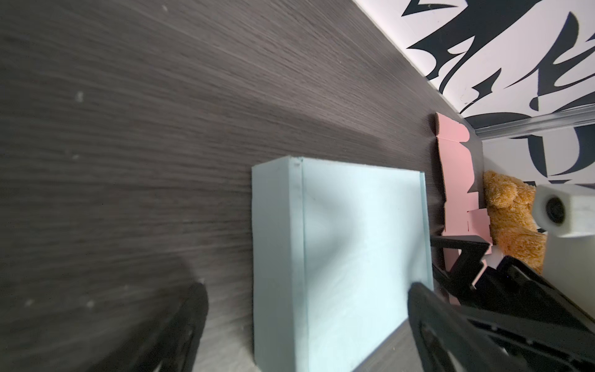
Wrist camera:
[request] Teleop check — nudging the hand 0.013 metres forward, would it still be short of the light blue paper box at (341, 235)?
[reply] Yep.
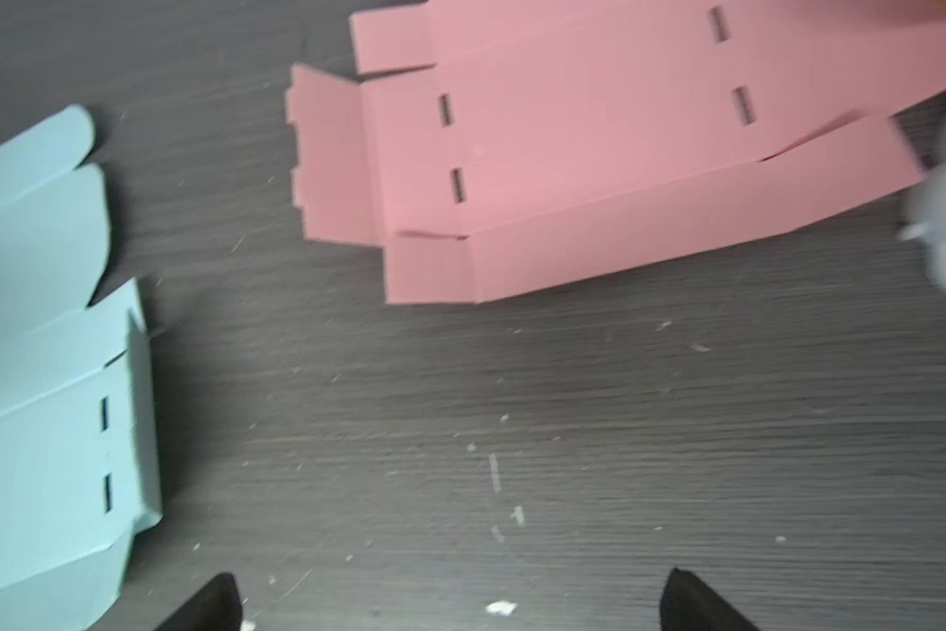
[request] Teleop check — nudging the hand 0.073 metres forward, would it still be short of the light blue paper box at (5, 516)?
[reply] Yep.
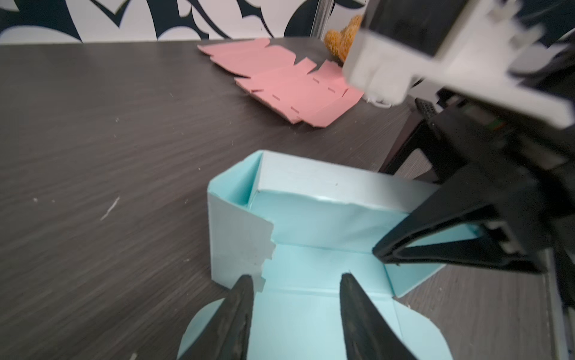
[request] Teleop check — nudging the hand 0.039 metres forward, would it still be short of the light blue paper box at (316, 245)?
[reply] Yep.
